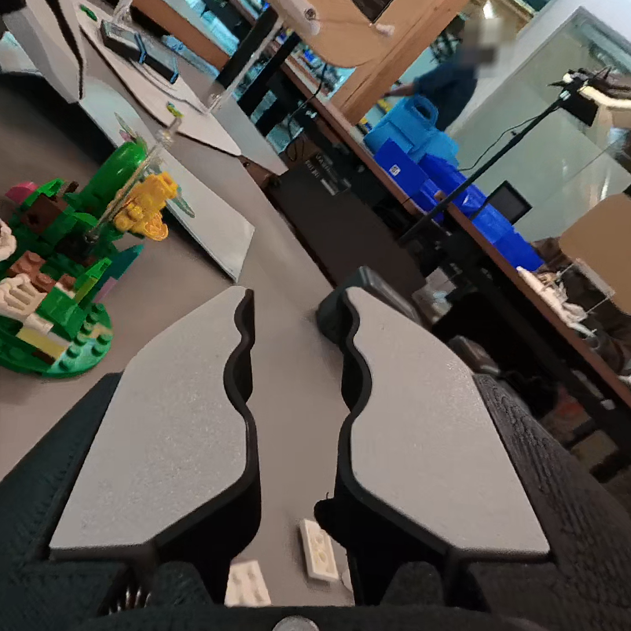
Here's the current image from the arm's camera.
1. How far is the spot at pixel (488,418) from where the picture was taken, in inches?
3.3 inches from the camera.
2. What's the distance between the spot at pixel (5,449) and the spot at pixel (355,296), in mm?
Around 119 millimetres.
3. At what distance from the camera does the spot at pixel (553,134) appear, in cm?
Its depth is about 360.1 centimetres.
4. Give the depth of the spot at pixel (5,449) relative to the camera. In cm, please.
Looks like 14.1 centimetres.
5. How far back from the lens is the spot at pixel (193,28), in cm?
I'd estimate 71.8 centimetres.
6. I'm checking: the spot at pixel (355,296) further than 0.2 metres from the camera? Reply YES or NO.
NO
